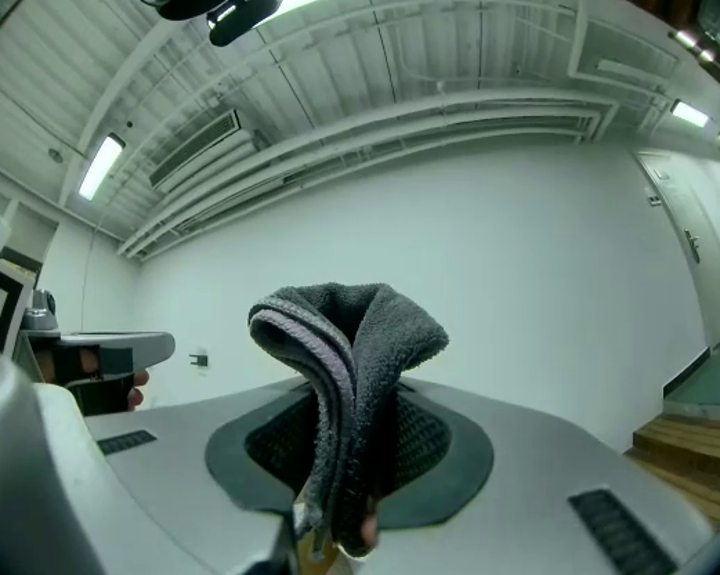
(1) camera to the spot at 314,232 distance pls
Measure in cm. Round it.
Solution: Roughly 160 centimeters from the viewpoint.
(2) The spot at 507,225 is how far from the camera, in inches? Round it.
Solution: 47 inches or so.
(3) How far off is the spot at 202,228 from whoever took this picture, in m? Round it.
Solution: Close to 1.96 meters.
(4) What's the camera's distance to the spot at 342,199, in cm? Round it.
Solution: Approximately 161 centimeters.
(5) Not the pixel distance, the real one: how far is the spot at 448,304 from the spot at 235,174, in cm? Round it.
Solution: It comes to 187 centimeters.
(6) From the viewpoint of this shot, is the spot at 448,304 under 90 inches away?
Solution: Yes.
